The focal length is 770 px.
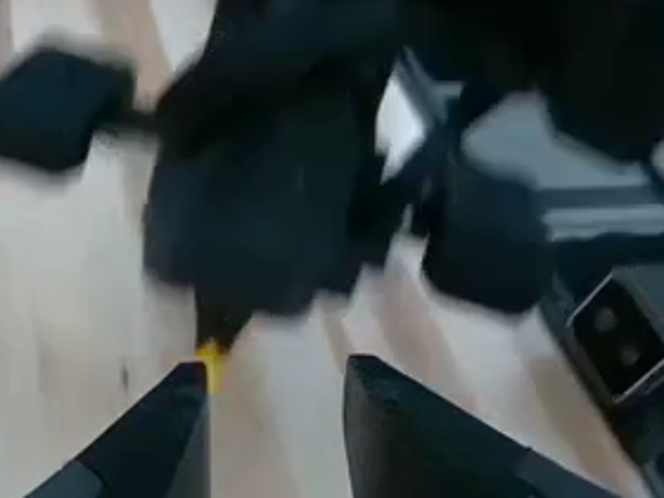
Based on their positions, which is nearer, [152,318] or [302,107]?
[302,107]

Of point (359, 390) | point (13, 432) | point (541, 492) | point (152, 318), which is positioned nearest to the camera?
point (541, 492)

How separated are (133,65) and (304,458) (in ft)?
0.872

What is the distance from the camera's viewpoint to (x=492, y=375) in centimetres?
35.4

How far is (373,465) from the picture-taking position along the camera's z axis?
0.303 feet

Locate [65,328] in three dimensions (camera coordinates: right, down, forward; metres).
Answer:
(-0.113, 0.033, 0.310)

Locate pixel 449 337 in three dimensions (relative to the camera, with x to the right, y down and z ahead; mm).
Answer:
(51, 40, 363)

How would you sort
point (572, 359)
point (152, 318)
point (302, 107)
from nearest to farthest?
point (302, 107) → point (152, 318) → point (572, 359)

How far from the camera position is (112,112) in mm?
235

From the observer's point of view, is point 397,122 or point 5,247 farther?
point 397,122

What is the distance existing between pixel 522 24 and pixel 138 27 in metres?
0.363

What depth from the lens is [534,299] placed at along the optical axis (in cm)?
25.7

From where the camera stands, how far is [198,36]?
19.09 inches

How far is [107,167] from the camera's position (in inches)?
15.11

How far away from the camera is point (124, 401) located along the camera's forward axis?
0.966ft

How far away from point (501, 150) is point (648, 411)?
0.199 m

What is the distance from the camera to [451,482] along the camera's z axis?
0.072 m

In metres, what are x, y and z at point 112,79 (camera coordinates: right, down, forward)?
(-0.072, -0.055, 0.243)

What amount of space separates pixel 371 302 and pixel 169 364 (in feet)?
0.335

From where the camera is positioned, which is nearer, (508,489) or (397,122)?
(508,489)

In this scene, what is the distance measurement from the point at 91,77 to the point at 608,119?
153 millimetres

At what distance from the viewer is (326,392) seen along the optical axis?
323 millimetres

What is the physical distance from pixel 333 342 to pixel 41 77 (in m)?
0.172
